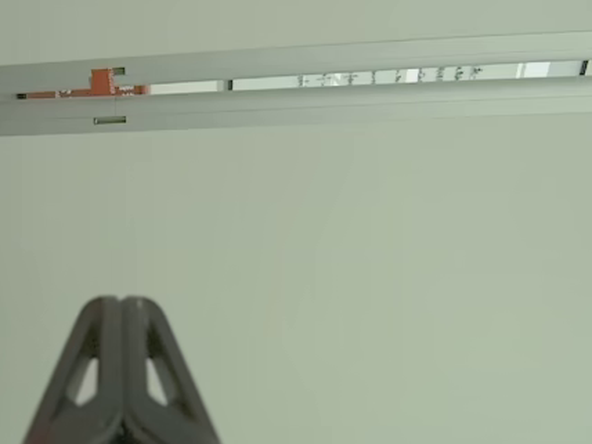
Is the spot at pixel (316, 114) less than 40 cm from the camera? no
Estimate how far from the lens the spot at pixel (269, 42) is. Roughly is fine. I'd estimate 72 cm.
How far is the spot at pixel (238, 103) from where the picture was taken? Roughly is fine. 74 cm, roughly.
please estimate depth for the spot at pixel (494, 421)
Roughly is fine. 103 cm or so.
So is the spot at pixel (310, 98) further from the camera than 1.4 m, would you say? no
